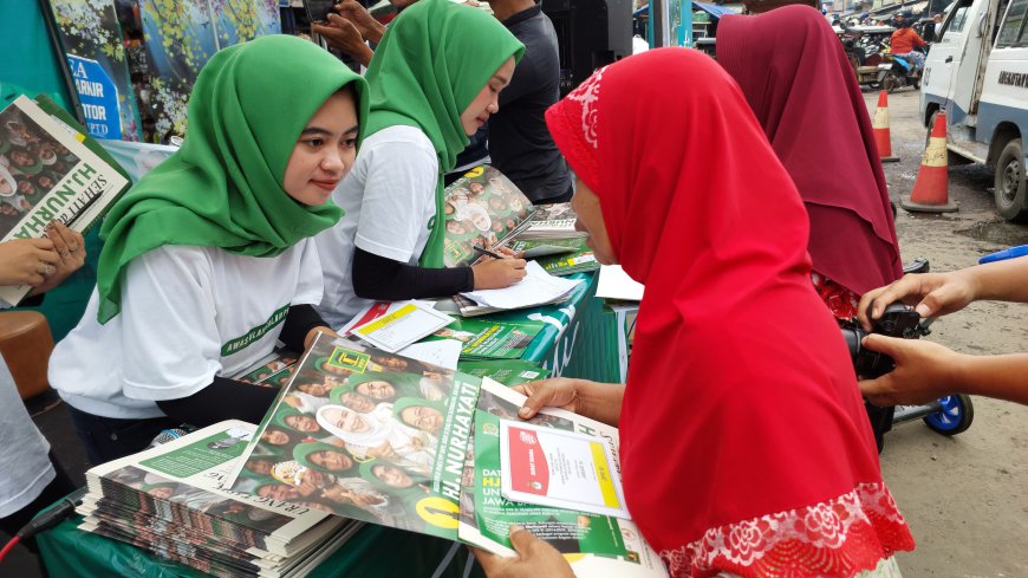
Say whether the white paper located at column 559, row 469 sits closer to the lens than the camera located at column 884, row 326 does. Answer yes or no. Yes
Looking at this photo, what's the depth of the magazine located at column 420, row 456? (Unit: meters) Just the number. 1.18
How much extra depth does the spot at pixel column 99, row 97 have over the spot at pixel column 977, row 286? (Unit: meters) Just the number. 0.37
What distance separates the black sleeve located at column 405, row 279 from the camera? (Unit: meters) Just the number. 1.91
